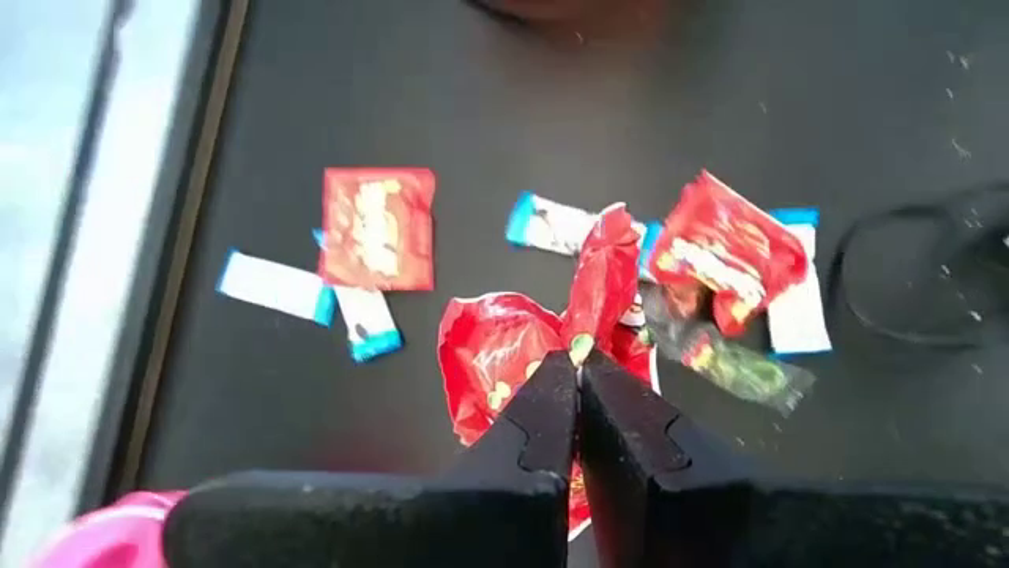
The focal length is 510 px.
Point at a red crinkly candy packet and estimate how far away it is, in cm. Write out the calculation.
Position in the image: (376, 198)
Opposite edges: (375, 288), (377, 169)
Size in the image = √((377 − 375)² + (288 − 169)²) = 119 px
Actual size ≈ 8.3 cm
Depth = focal length × actual size / size in the image = 510 × 8.3 / 119 = 35.6 cm
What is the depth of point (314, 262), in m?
0.366
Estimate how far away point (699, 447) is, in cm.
6.4
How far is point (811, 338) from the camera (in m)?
0.287
